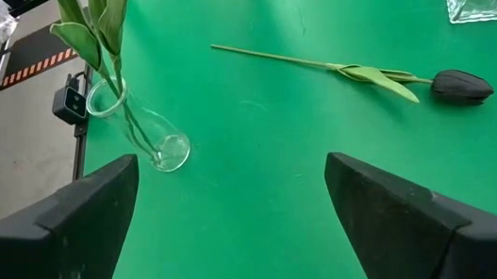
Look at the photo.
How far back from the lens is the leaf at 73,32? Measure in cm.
16.3 centimetres

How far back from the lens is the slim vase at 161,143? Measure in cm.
42.6 centimetres

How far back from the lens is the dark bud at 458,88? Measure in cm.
30.4 centimetres

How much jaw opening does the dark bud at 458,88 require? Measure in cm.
3.2 centimetres

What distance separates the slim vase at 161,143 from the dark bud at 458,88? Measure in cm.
34.3 centimetres

